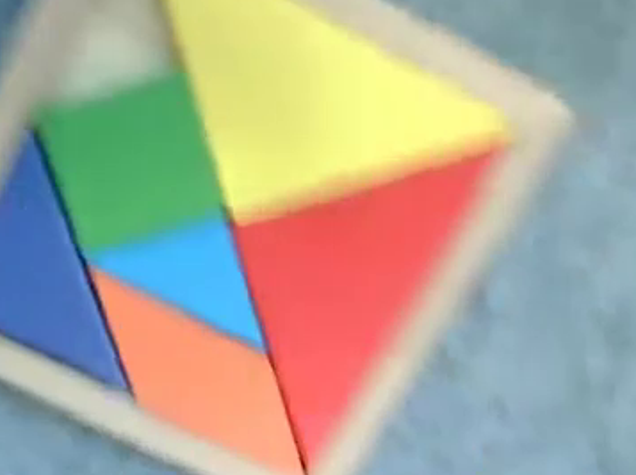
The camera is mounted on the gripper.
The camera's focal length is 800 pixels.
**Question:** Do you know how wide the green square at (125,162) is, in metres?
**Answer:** 0.035

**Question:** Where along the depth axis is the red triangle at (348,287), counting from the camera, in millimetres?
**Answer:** 191

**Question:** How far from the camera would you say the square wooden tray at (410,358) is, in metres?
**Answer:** 0.196

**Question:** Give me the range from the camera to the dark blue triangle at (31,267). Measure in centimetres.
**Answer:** 19.0

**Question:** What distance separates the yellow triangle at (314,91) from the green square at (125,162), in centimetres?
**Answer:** 4.6

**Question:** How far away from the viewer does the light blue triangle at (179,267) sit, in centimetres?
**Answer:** 18.9

